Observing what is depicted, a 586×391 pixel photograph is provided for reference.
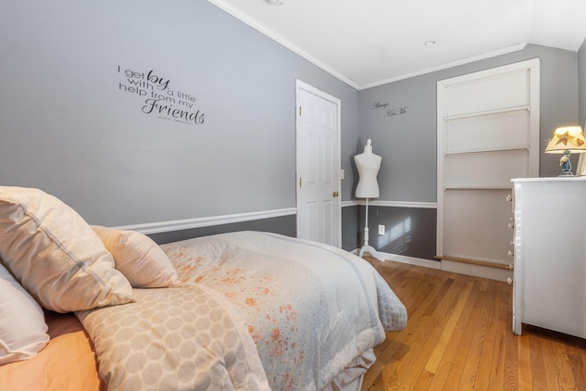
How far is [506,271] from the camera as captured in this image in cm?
264

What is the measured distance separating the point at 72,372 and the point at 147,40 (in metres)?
1.74

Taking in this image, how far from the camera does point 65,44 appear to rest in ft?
4.25

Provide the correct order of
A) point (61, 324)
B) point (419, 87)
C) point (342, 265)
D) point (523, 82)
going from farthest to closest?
point (419, 87) → point (523, 82) → point (342, 265) → point (61, 324)

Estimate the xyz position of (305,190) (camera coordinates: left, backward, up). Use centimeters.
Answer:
(-13, -279, 5)

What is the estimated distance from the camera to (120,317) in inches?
25.8

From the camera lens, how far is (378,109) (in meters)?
3.51

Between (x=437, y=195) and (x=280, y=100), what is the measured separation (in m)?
2.14

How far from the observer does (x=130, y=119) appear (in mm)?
1530

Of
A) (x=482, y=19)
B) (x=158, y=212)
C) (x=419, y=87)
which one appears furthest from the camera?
(x=419, y=87)

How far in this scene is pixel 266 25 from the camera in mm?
2270

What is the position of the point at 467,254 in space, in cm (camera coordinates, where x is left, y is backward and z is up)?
(-198, -295, -67)

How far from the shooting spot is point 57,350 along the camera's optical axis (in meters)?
0.60

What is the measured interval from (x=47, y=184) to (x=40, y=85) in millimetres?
475

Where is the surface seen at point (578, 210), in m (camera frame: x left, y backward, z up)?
(-1.71, -1.56, -0.09)

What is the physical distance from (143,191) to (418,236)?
3.01 m

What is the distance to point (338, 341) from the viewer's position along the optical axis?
3.51ft

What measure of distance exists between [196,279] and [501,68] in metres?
3.45

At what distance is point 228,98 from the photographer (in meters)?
2.03

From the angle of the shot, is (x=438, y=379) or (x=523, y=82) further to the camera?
(x=523, y=82)

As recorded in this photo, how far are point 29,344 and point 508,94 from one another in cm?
376

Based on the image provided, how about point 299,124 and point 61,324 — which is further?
point 299,124

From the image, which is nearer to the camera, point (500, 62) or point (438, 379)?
point (438, 379)
